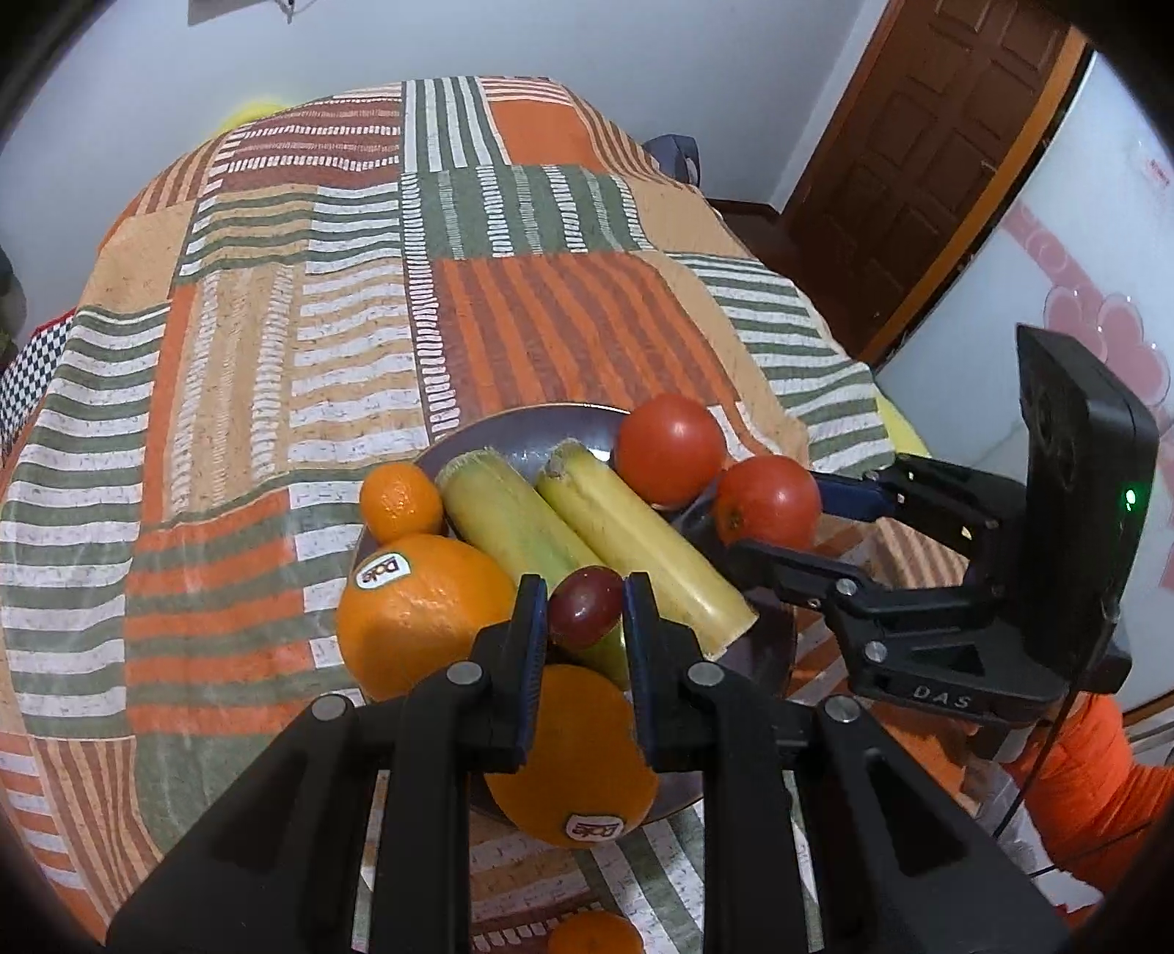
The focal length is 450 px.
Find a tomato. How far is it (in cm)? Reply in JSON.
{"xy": [670, 448], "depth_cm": 18.5}
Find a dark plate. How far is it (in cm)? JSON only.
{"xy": [514, 434], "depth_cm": 21.9}
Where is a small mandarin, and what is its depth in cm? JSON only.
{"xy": [400, 500], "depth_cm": 16.2}
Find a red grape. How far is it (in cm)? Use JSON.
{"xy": [585, 606], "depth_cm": 13.2}
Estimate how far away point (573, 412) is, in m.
0.228
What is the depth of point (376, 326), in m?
0.244
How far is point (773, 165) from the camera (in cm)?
160.4
